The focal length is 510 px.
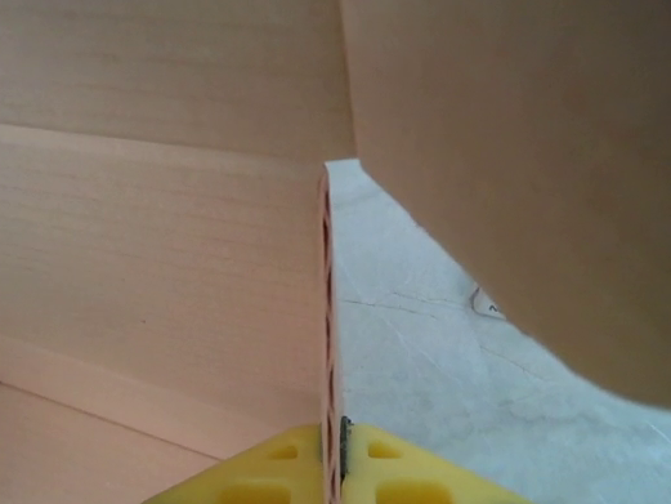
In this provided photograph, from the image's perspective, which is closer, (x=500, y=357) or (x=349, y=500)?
(x=349, y=500)

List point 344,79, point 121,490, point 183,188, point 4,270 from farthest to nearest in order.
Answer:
point 121,490
point 4,270
point 183,188
point 344,79

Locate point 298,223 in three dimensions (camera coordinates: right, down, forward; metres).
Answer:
(-0.006, -0.005, 0.083)

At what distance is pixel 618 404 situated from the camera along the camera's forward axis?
0.610ft

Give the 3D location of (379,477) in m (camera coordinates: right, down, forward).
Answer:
(0.006, 0.031, 0.069)

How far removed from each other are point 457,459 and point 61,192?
15.1 centimetres

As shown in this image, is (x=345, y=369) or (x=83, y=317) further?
(x=345, y=369)

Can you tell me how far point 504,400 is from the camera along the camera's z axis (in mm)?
187

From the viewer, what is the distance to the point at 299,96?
6.6 cm

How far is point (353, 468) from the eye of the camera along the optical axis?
72 mm

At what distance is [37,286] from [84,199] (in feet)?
0.15

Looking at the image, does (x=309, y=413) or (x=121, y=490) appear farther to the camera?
(x=121, y=490)

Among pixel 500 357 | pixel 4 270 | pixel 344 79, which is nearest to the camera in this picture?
pixel 344 79

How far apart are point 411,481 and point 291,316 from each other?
0.141ft

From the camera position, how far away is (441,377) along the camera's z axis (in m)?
0.19

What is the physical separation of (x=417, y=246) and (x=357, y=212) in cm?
3.2

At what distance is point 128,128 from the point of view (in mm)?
79

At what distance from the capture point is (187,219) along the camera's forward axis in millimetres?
90

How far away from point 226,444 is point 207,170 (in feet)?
0.37

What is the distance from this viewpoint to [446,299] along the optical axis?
0.21 m

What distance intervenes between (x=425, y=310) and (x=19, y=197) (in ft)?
0.49

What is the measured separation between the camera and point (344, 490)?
66 millimetres

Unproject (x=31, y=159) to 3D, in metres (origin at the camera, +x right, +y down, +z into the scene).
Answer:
(-0.056, -0.017, 0.091)
